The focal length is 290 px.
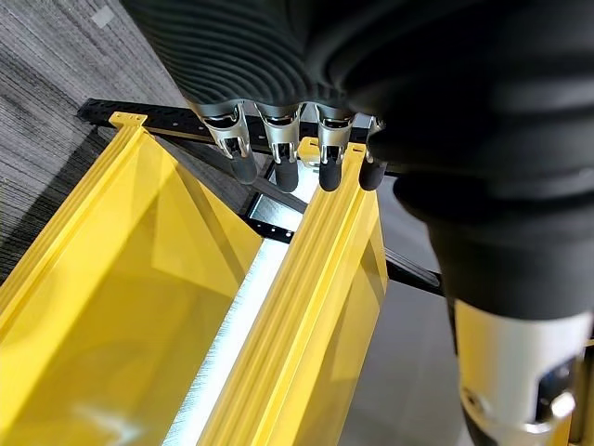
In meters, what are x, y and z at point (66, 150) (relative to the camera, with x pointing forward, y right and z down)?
(0.580, -0.471, -0.177)

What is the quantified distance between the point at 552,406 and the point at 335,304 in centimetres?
26.4

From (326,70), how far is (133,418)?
72.9cm

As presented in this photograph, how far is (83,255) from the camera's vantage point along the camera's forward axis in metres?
0.427

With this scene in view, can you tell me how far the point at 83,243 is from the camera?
424mm

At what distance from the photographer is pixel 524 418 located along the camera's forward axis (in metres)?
0.067

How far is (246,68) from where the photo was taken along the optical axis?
7.4cm

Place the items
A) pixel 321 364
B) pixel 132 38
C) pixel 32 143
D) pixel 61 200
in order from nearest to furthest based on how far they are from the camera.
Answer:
pixel 321 364
pixel 32 143
pixel 61 200
pixel 132 38

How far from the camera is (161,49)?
7.4 cm

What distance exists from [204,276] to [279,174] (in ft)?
1.885

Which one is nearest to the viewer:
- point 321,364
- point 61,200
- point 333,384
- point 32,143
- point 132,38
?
point 321,364

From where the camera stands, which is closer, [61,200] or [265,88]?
[265,88]

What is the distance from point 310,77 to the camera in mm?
71

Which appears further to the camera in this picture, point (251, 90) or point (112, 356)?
point (112, 356)

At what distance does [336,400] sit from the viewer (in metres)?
0.477

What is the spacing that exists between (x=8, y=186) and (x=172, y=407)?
1.820ft

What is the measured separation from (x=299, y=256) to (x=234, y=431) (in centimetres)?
14.8

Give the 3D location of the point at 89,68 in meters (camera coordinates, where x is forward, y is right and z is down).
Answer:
(0.591, -0.434, -0.349)

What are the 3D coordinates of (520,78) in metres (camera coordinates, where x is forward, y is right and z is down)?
(0.042, 0.031, -0.023)

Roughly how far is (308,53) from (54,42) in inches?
28.67

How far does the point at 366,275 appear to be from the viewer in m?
0.439

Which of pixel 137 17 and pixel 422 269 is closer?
pixel 137 17

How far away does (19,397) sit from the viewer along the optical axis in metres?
0.379
